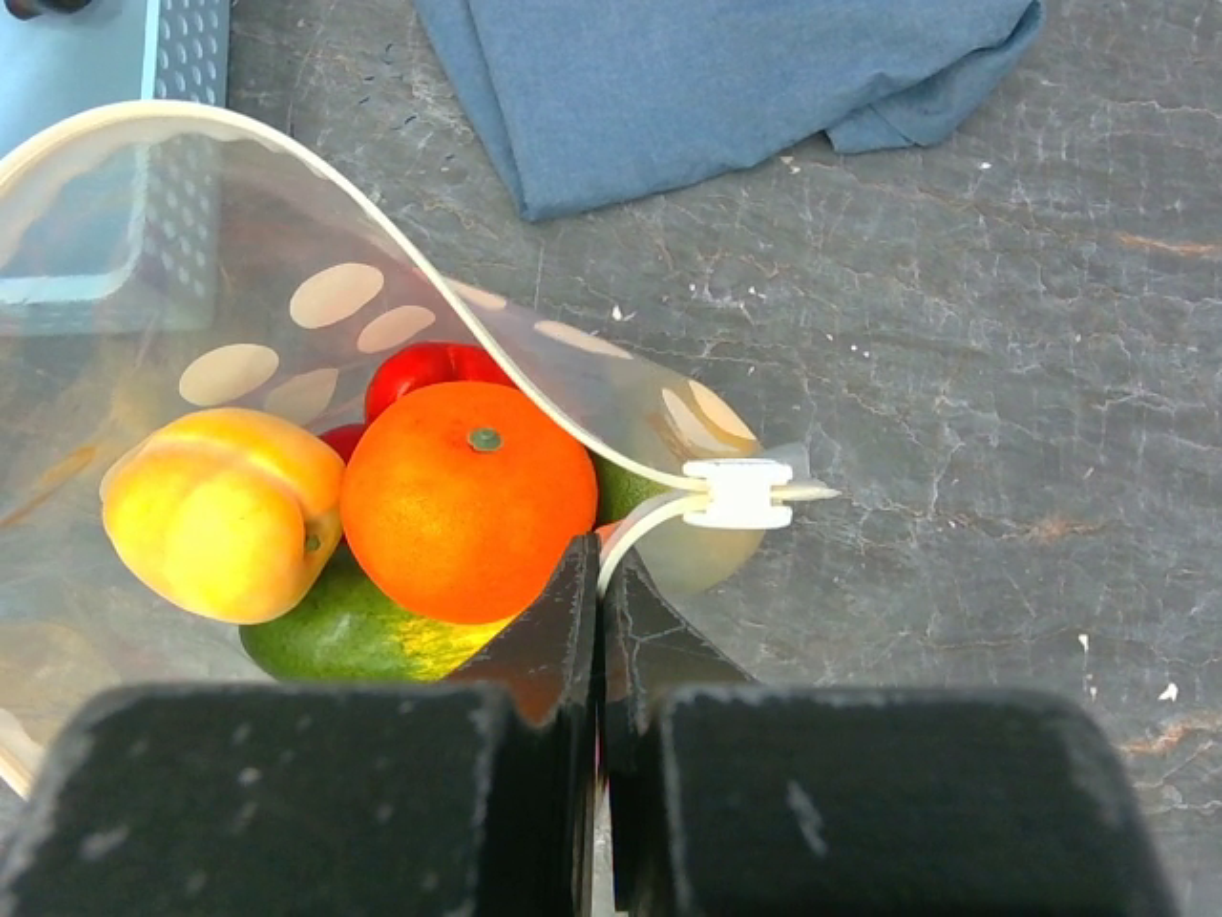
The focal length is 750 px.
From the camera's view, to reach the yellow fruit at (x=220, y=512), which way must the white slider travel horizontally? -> left
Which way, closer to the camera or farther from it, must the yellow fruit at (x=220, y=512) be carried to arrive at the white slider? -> closer
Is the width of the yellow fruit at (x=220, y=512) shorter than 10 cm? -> yes
